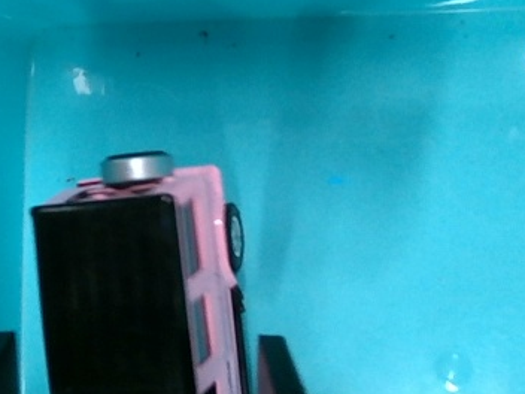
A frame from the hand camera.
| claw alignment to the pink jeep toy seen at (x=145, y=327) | 3 mm to the right, 19 mm up |
